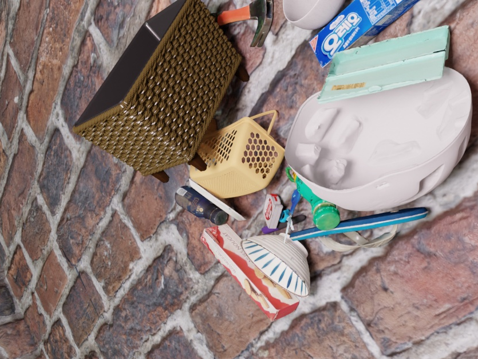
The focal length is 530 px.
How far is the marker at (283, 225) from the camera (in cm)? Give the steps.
Edges: (261, 231), (306, 216)
Real span across the view: about 10.0 cm
Span in the image = sqrt((306 - 261)^2 + (231 - 216)^2) = 47 px
Distance = focal length * real span / span in the image = 530 * 10.0 / 47 = 112.8 cm
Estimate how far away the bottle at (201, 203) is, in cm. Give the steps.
Edges: (176, 190), (224, 224)
Real span across the view: about 14.2 cm
Span in the image = sqrt((224 - 176)^2 + (224 - 190)^2) = 59 px
Distance = focal length * real span / span in the image = 530 * 14.2 / 59 = 127.6 cm
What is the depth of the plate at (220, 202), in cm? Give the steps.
Edges: (188, 180), (243, 220)
Real span across the view: about 15.3 cm
Span in the image = sqrt((243 - 188)^2 + (220 - 180)^2) = 68 px
Distance = focal length * real span / span in the image = 530 * 15.3 / 68 = 119.2 cm
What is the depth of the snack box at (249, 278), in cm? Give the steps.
Edges: (206, 227), (288, 314)
Real span across the view: about 27.0 cm
Span in the image = sqrt((288 - 206)^2 + (314 - 227)^2) = 120 px
Distance = focal length * real span / span in the image = 530 * 27.0 / 120 = 119.2 cm
